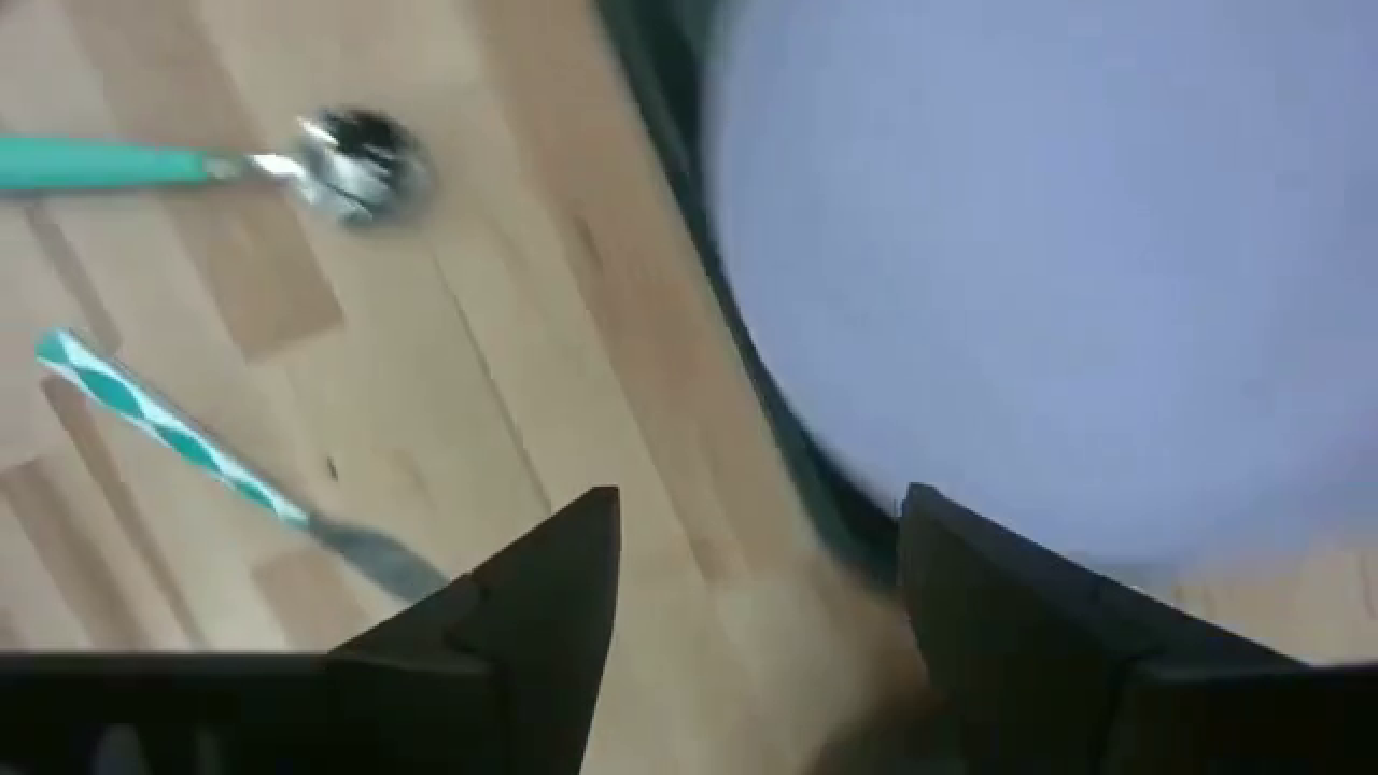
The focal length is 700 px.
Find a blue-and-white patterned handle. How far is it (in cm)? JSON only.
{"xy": [78, 364], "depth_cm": 25.8}
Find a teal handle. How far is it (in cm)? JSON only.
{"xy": [46, 162], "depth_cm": 24.1}
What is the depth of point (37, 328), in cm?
26.7
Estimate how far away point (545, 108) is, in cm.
23.3
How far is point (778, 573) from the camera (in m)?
0.261
